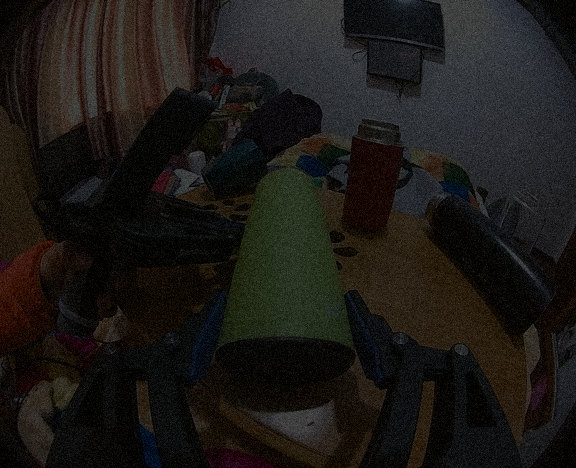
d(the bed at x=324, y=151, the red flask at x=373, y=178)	635mm
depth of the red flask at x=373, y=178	217mm
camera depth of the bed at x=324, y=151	790mm
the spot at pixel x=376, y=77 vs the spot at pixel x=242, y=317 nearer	the spot at pixel x=242, y=317
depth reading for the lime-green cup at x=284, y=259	108mm
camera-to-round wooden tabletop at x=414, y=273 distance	194mm
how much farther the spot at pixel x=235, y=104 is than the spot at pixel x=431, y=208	1325mm
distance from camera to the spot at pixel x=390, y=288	179mm
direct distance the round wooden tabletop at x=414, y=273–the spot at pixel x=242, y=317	183mm
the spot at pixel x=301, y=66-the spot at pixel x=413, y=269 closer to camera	the spot at pixel x=413, y=269
